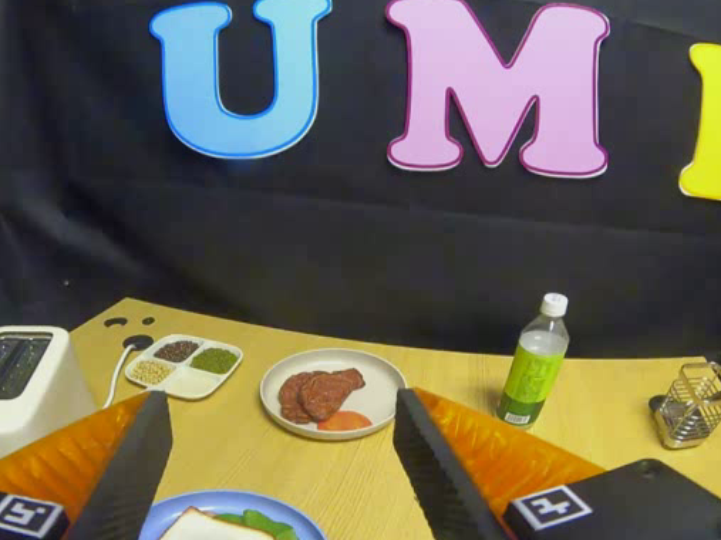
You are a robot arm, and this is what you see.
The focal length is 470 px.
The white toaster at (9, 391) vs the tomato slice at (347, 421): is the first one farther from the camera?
Nope

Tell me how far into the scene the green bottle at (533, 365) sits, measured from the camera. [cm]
~51 cm

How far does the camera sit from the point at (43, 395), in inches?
~14 in

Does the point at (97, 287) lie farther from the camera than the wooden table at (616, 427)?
Yep

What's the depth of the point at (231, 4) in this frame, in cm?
~62 cm

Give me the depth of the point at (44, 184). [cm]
~86 cm

